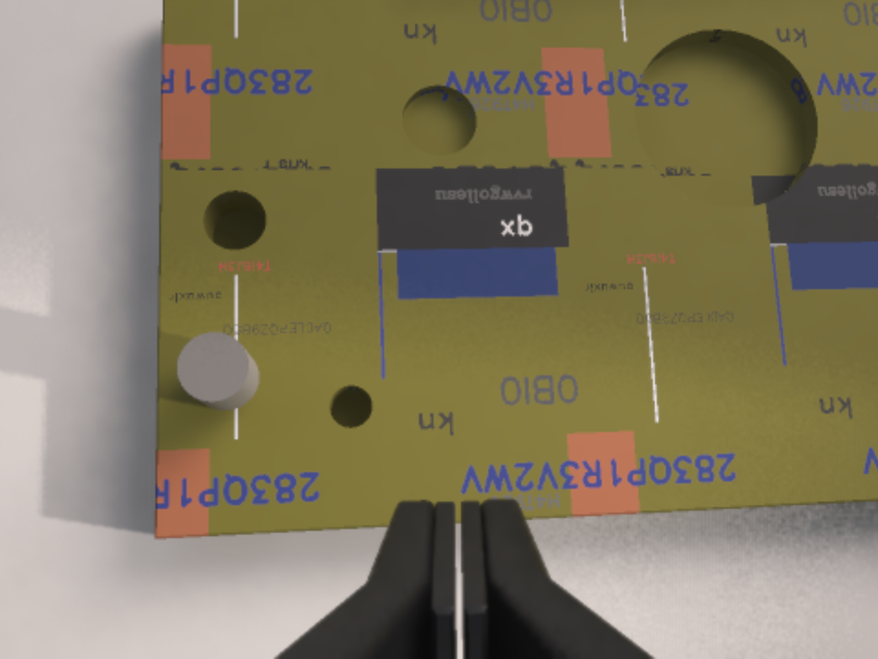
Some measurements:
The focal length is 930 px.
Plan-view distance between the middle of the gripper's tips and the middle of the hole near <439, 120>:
9 centimeters
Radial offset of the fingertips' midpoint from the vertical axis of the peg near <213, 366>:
5 centimeters
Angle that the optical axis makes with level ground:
78°
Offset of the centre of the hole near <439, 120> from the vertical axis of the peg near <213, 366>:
7 centimeters
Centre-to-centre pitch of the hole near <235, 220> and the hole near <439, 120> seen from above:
5 centimeters
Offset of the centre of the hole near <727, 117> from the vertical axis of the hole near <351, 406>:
11 centimeters
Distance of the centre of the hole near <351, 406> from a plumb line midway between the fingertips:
3 centimeters
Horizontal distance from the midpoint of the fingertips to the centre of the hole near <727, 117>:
11 centimeters
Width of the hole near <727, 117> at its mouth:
4 centimeters
